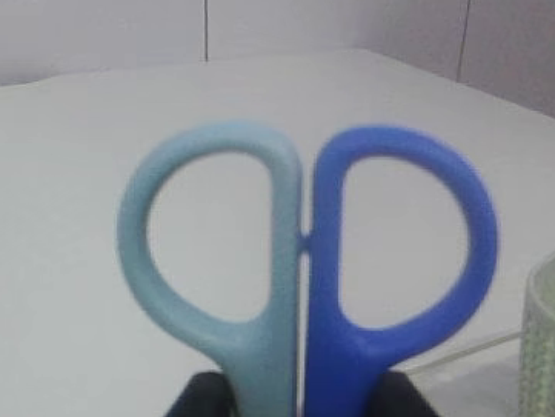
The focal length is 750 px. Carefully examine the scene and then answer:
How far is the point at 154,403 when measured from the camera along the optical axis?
1.101ft

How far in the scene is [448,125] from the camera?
0.70 meters

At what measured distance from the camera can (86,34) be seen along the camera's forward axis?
817mm

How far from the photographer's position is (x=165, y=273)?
43.9 centimetres

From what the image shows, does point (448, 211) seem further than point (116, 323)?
Yes

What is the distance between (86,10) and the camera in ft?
2.65

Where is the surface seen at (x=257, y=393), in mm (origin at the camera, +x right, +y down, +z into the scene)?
(-3, 28, 113)

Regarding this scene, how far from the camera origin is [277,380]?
113 mm

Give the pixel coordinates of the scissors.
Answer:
(308, 299)

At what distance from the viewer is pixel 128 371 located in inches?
14.02

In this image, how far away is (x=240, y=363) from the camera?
0.11 m

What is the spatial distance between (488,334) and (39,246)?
26.7cm

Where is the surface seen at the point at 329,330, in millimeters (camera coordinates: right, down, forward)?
(8, 18, 111)

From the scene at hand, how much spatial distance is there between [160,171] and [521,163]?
554mm

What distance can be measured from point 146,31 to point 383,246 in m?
0.48

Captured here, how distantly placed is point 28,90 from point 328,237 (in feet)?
2.29

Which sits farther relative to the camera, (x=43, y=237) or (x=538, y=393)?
(x=43, y=237)

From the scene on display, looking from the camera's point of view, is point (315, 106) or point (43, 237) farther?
point (315, 106)
